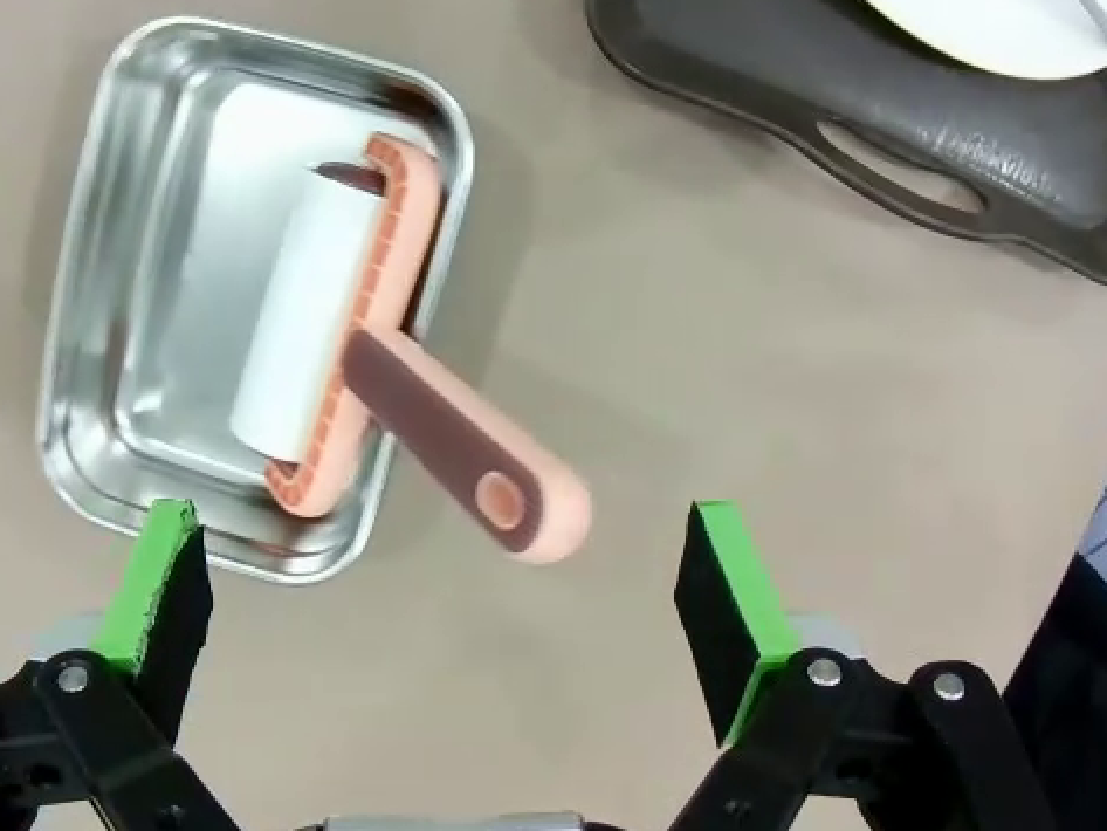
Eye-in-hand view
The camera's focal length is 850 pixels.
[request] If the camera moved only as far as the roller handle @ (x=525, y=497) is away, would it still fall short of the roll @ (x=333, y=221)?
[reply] yes
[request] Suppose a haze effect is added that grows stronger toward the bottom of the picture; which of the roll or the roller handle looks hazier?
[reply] the roller handle
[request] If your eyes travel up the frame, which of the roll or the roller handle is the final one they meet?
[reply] the roll
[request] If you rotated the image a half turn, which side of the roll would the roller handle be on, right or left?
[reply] left
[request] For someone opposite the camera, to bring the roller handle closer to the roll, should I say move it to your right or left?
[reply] right
